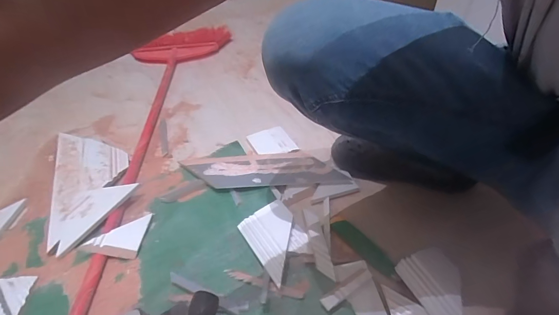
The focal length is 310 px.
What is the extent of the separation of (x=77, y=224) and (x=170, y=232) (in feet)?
0.587

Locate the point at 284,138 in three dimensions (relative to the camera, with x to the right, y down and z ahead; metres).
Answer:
(0.012, -0.049, 0.793)

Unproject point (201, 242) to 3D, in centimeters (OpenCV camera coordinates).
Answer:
(-15.1, 16.3, 59.8)

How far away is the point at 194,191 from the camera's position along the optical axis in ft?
2.222

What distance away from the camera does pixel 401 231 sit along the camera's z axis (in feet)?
2.026

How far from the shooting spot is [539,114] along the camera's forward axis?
13.48 inches

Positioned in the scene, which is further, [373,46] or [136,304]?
[136,304]

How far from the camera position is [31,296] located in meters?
0.526

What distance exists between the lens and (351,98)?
1.132 ft

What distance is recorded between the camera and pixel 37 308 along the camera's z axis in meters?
0.514

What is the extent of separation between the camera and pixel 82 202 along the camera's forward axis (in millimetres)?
629

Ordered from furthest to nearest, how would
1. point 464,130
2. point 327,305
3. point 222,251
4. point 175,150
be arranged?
point 175,150, point 222,251, point 327,305, point 464,130

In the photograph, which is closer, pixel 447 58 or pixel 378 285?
pixel 447 58

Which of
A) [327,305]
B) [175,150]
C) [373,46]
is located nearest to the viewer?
[373,46]

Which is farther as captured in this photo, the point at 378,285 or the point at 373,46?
the point at 378,285

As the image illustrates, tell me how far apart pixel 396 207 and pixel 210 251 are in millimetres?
386

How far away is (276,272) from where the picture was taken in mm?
521

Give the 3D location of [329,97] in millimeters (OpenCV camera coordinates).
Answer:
(56, -66, 345)

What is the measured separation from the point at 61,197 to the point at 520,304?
839mm

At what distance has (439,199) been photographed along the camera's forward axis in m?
0.642

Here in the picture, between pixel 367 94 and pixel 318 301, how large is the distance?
344 mm

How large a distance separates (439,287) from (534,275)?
0.414ft

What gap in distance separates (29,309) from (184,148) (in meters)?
0.423
